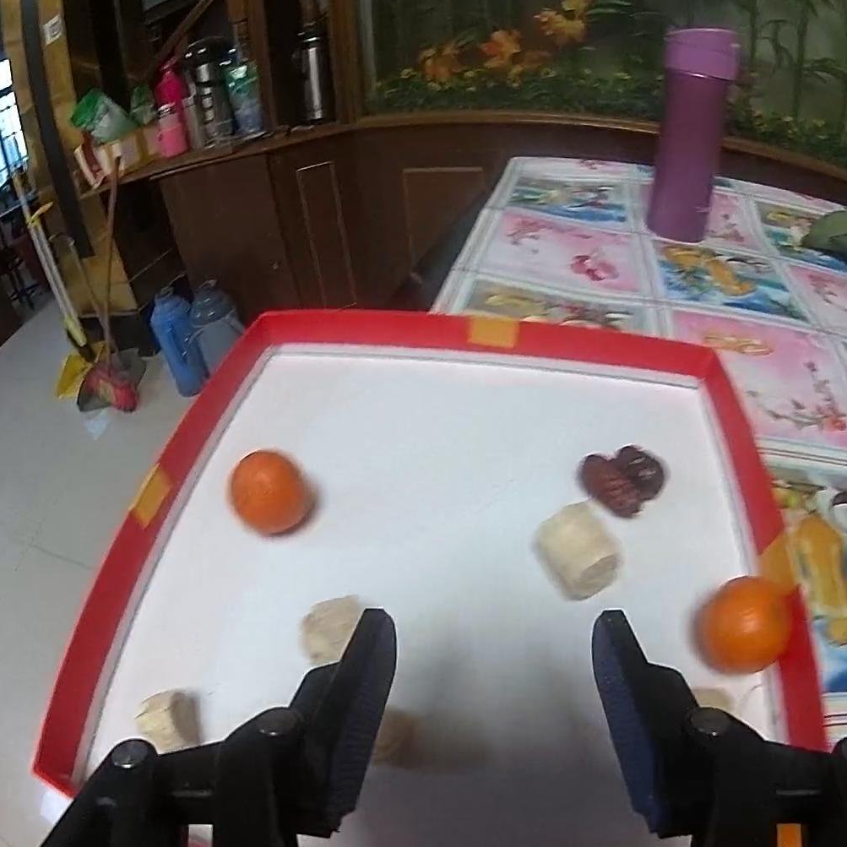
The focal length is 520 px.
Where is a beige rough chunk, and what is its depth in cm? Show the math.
Location: (576, 546)
Edge pixels: (554, 514), (604, 587)
Apparent size = √((604 − 554)² + (587 − 514)²) = 88 px
Physical size ≈ 3.3 cm
Distance from the camera = focal length × physical size ÷ apparent size = 520 × 3.3 ÷ 88 = 19.5 cm
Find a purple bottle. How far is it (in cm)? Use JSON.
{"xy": [675, 176], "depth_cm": 40.0}
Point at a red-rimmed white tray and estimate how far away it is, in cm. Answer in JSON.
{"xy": [436, 436], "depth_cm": 24.1}
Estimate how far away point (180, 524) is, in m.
0.201
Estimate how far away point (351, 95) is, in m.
1.061
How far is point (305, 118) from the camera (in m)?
1.171
